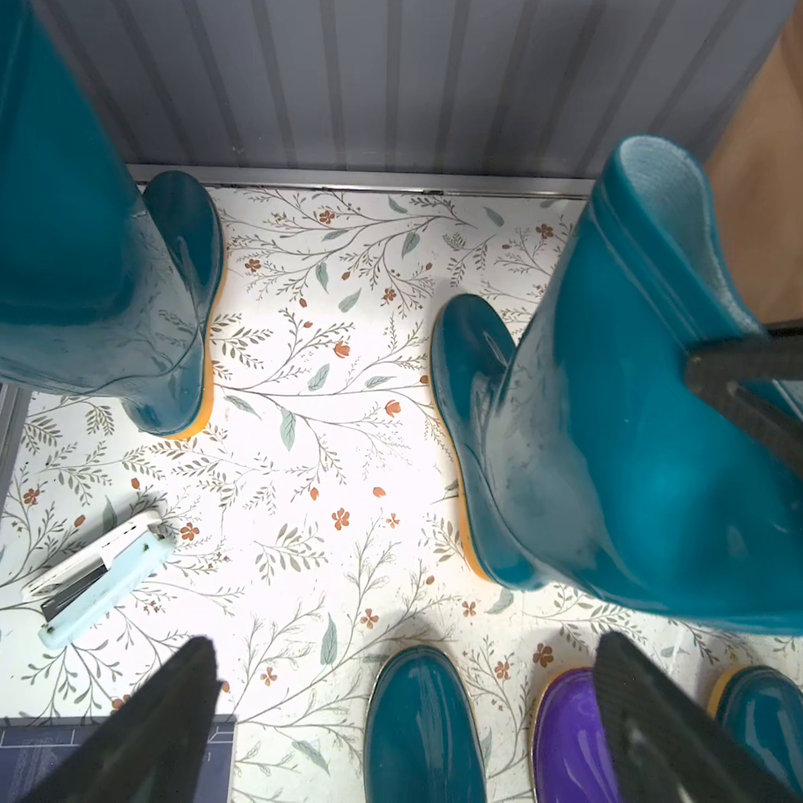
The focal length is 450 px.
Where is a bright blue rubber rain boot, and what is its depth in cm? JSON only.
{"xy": [423, 759], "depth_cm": 30.0}
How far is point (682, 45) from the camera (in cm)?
40.2
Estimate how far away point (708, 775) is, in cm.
6.1
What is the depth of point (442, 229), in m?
0.481
